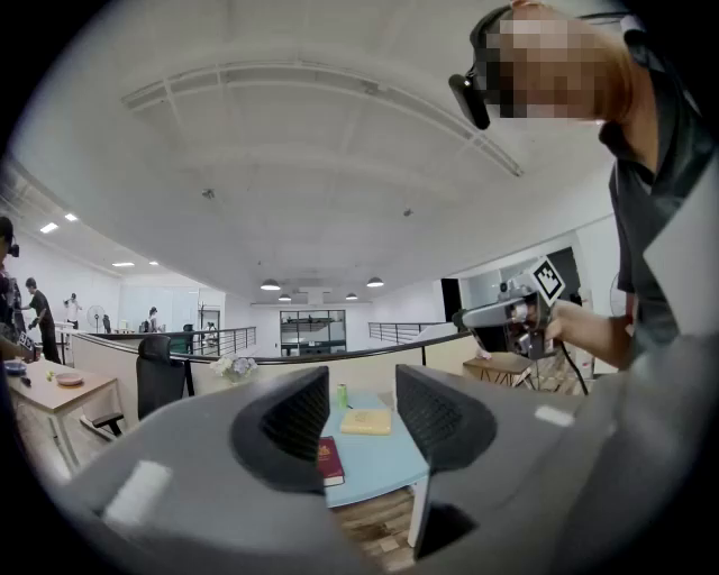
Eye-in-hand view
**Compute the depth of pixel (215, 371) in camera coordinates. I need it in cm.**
75.2 cm.

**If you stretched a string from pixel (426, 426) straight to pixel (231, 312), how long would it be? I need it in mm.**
6606 mm.

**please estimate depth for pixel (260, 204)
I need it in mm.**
2860 mm.

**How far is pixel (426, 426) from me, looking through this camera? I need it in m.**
0.070 m.

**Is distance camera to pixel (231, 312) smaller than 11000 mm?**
Yes.

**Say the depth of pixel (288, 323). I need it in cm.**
727.9 cm.

